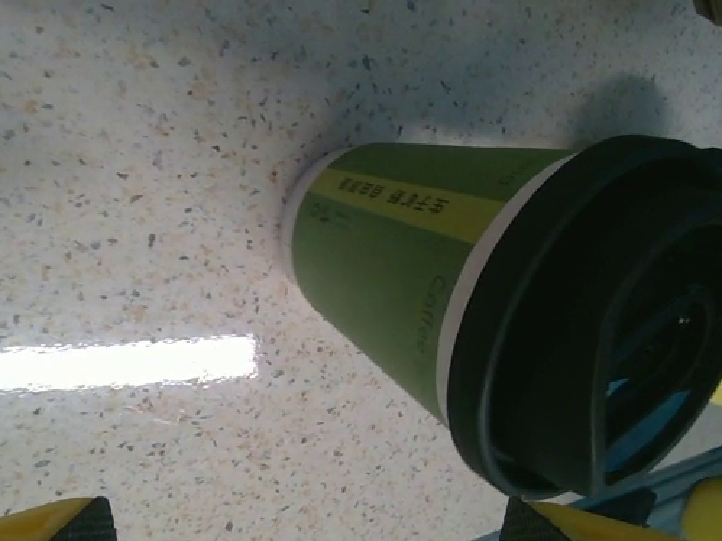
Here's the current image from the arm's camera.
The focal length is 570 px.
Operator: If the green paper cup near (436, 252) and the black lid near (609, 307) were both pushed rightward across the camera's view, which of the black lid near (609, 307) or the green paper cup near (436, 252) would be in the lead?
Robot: the black lid
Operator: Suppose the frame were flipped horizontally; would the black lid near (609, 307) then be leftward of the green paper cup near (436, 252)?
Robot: yes
